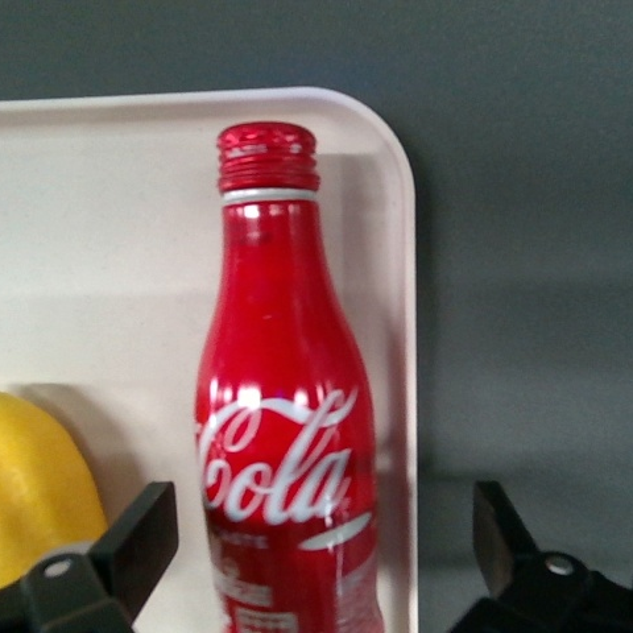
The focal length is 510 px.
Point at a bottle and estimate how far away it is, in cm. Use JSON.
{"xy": [285, 429], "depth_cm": 12.8}
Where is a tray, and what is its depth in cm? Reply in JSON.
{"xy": [71, 238], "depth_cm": 18.2}
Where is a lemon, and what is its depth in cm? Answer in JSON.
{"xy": [9, 488], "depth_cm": 14.8}
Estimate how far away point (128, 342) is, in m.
0.18
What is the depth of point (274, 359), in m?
0.13
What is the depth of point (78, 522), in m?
0.16
